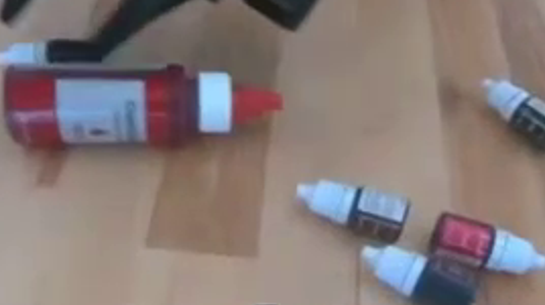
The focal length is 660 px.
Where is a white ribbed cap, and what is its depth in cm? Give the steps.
Pixel: (212, 80)
Edge pixels: (214, 71), (217, 132)
Size in pixels = sqrt((217 - 214)^2 + (132 - 71)^2) = 61 px
Real size: about 2.8 cm
Distance = focal length * real size / size in pixels = 660 * 2.8 / 61 = 30.3 cm
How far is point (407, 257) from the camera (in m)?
0.265
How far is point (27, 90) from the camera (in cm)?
27.9
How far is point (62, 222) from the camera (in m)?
0.275
